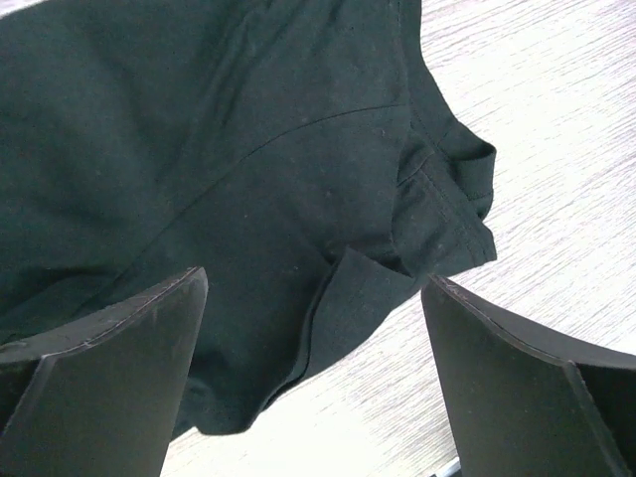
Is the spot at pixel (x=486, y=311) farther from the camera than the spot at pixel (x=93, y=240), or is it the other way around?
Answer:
spot at pixel (x=93, y=240)
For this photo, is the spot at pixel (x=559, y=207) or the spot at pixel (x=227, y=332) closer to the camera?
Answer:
spot at pixel (x=227, y=332)
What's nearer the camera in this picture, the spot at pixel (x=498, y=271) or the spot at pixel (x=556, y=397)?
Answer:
spot at pixel (x=556, y=397)
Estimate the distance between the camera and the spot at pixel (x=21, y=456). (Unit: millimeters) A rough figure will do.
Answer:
63
